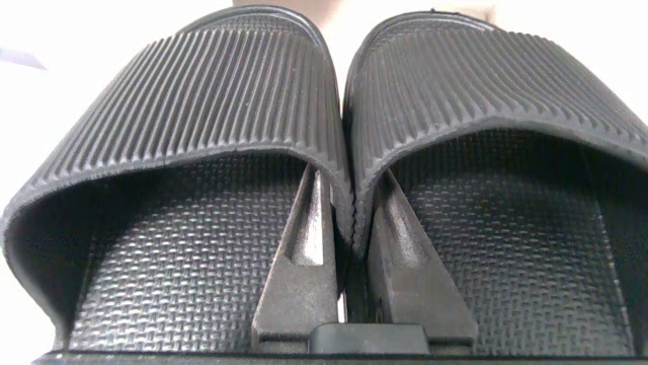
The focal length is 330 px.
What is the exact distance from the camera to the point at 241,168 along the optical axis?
0.449ft

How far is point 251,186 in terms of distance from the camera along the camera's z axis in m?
0.13

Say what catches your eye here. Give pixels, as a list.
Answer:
- black slippers (203, 132)

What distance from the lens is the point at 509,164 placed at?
0.14m

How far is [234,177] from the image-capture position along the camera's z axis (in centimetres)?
13.5

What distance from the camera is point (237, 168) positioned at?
13.7 centimetres

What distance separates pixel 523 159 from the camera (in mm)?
133
